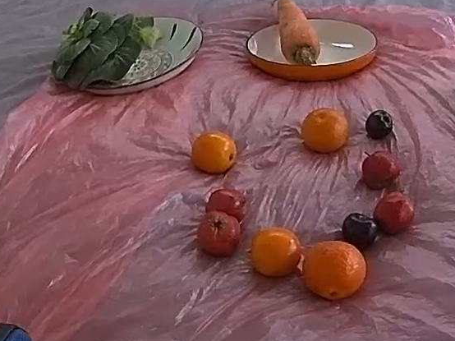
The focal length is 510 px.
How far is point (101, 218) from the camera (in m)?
0.41
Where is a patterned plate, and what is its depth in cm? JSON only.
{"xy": [178, 38], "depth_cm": 70.4}
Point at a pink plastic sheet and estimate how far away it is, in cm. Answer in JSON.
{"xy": [108, 335], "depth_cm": 32.8}
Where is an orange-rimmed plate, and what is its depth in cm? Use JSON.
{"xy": [351, 58], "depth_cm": 62.3}
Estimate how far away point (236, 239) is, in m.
0.38
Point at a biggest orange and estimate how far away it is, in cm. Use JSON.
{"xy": [334, 269], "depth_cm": 34.3}
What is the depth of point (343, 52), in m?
0.64
